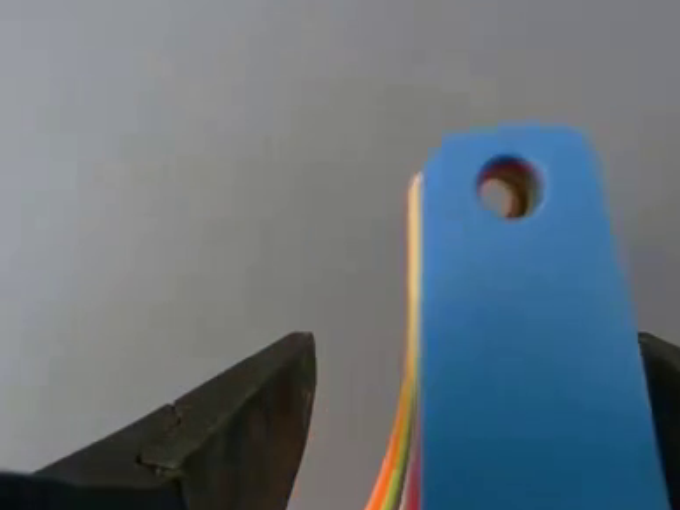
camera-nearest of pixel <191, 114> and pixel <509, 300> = Pixel <509, 300>.
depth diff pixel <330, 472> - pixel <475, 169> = 66 millimeters.
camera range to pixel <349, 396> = 153 millimeters.
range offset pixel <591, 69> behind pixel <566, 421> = 61 millimeters.
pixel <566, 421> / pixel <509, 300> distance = 19 millimeters.
